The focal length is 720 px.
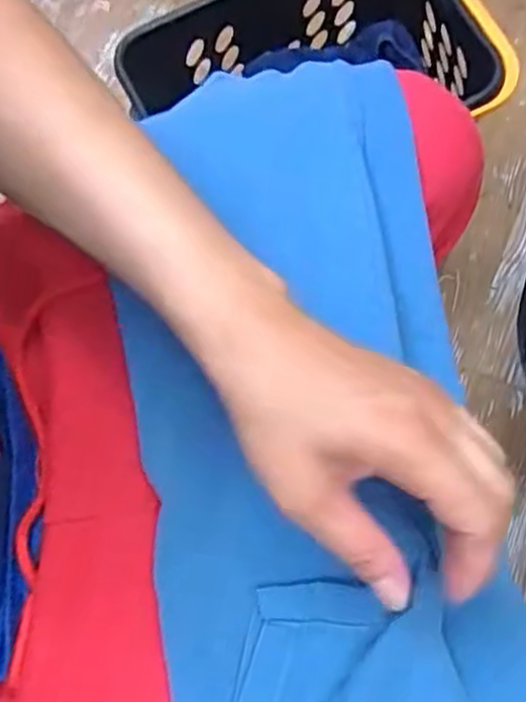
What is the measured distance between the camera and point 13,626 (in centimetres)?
36.4

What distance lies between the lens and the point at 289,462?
28.1cm

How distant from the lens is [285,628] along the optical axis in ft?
1.094

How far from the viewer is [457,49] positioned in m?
0.754

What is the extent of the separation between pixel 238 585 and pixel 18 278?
0.208 metres

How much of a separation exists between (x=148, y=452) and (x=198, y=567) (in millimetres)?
66

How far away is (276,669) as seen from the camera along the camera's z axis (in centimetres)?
32.9

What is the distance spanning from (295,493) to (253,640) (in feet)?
0.325

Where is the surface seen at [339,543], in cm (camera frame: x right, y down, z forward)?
(3.2, 7.9, 28.5)

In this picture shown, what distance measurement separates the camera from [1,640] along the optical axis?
35.8cm

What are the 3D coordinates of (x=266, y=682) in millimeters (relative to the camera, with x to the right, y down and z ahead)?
(3, 154, 328)

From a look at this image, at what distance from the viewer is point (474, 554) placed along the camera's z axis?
0.269 metres

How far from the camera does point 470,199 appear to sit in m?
0.470

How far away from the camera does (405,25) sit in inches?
31.40

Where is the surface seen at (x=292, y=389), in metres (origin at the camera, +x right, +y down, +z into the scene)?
(0.014, 0.016, 0.286)
